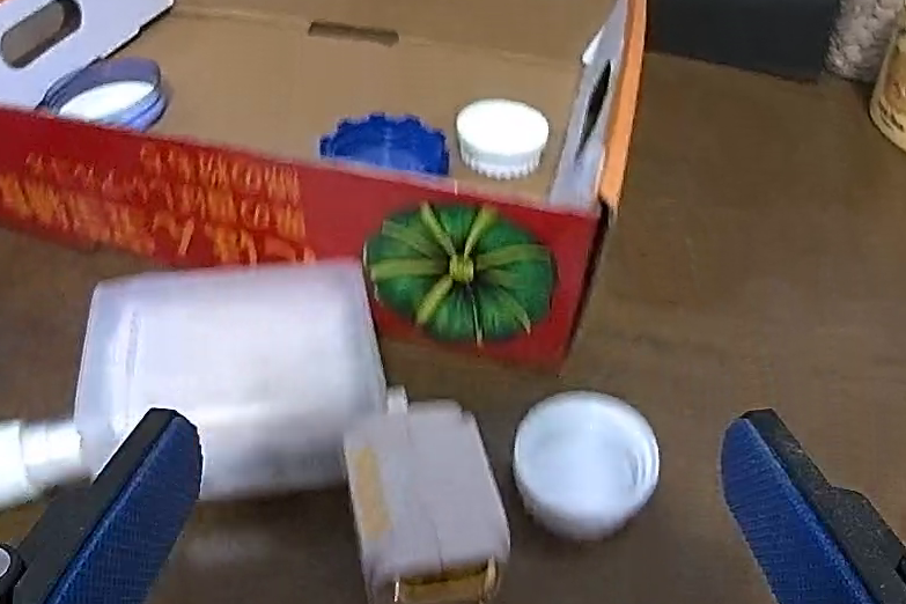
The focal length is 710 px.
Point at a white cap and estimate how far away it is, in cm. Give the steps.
Pixel: (503, 137)
Opposite edges: (457, 139), (549, 139)
Apparent size = 549 - 457 = 92 px
Physical size: about 4.0 cm
Distance = focal length * physical size / apparent size = 710 * 4.0 / 92 = 30.9 cm
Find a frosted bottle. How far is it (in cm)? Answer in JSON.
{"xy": [231, 374], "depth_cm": 17.5}
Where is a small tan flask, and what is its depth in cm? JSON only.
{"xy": [428, 518], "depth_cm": 14.5}
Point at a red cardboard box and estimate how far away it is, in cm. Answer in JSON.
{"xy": [197, 212], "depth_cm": 22.2}
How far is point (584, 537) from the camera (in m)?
0.181
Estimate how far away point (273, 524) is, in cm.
17.9
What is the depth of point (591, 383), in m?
0.226
